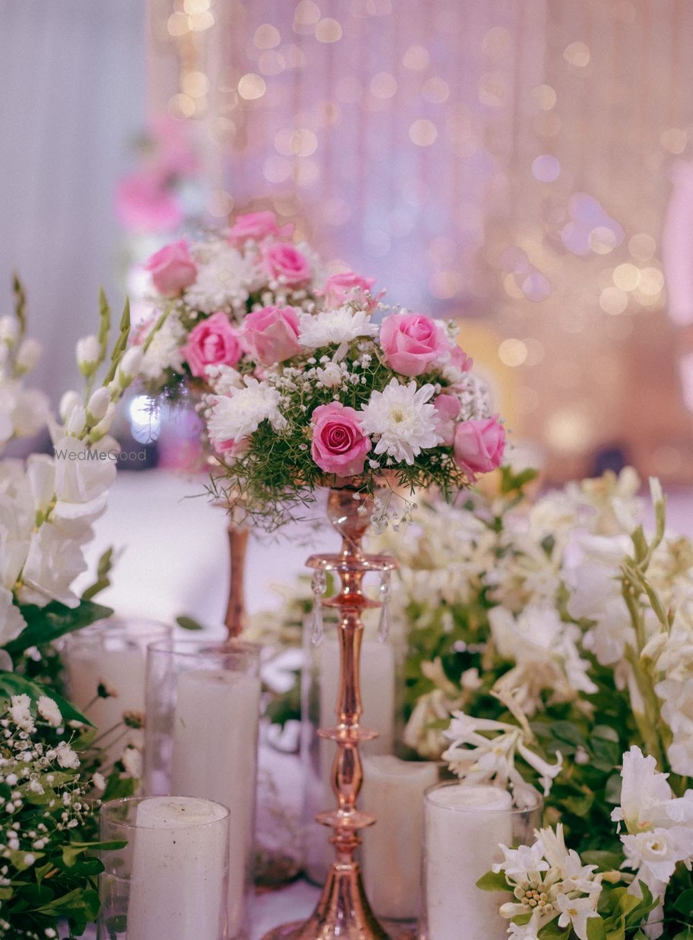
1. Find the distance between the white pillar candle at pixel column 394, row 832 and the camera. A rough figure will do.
150 cm
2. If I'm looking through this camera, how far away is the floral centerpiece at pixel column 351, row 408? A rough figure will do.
131 cm
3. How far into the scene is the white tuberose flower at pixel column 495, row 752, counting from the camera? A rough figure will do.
138 cm
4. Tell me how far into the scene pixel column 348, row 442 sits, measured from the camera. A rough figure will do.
130 cm
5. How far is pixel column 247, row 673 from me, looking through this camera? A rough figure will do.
145 cm
